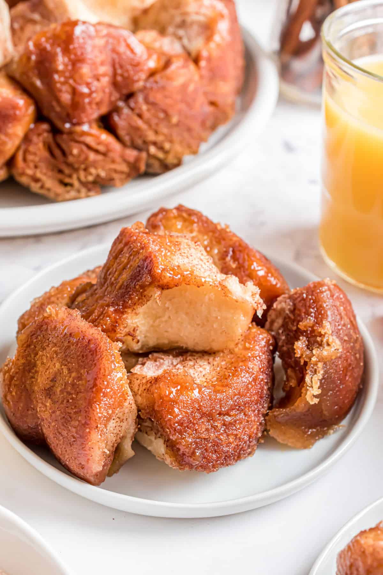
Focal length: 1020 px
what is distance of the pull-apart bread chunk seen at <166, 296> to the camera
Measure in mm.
376
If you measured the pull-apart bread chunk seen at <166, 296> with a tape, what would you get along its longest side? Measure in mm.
65
